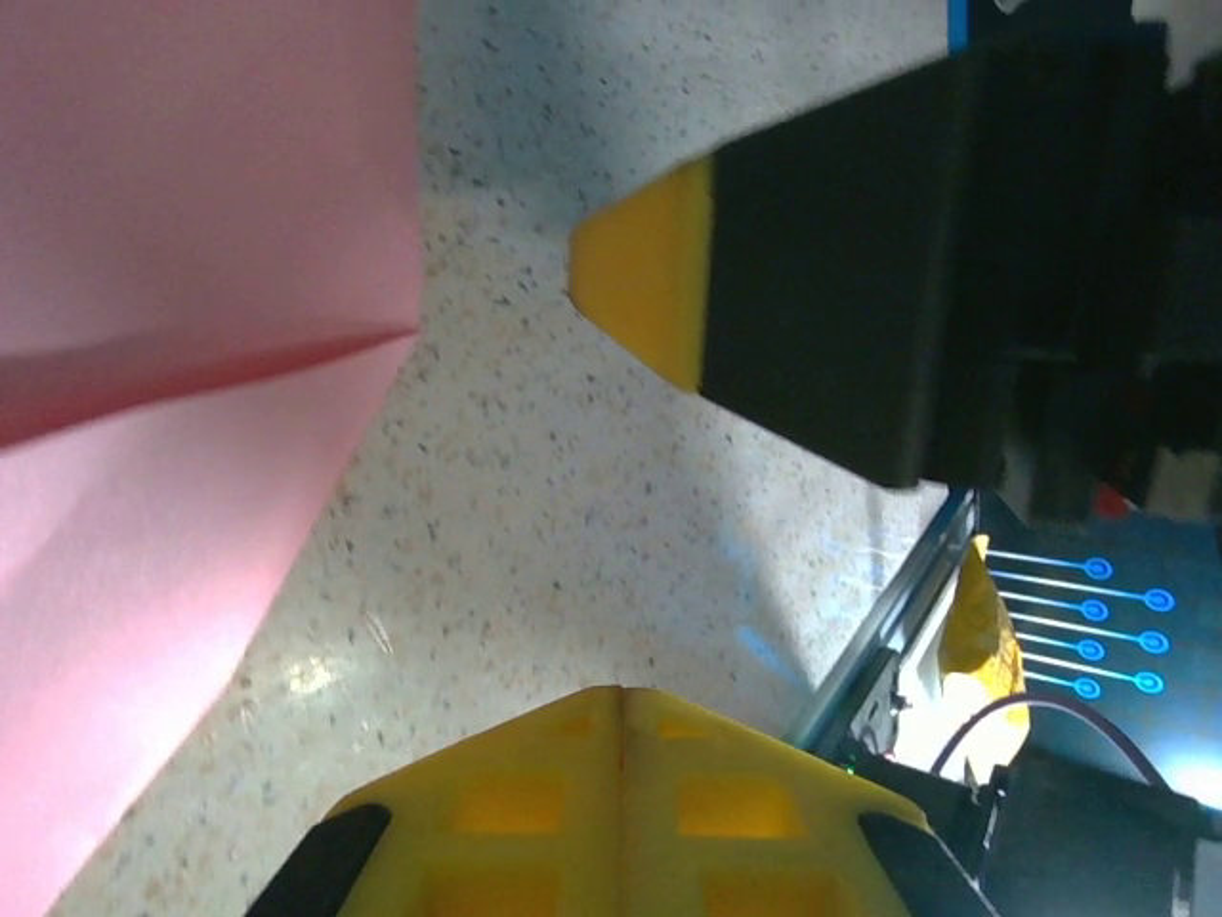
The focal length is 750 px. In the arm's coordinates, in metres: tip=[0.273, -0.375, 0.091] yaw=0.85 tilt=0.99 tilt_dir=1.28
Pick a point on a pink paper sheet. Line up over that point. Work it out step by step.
Pink paper sheet: at (210, 234)
Going straight down, the gripper lands at: (284, 610)
Gap right in the picture ~ -0.010 m
Gap up in the picture ~ 0.067 m
Picture right, in the arm's axes = (cos(yaw), sin(yaw)) = (cos(0.85), sin(0.85)) = (0.660, 0.751)
Picture up, in the arm's axes = (-sin(yaw), cos(yaw)) = (-0.751, 0.660)
Move = gap right * picture right + gap up * picture up = -0.010 * (0.660, 0.751) + 0.067 * (-0.751, 0.660) = (-0.057, 0.037) m
Goal = tip + move = (0.273, -0.375) + (-0.057, 0.037) = (0.216, -0.338) m
Distance to move = sqrt((-0.057)**2 + 0.037**2) = 0.068 m
Already lined up (within 0.02 m)? 0.068 >= 0.02, so no
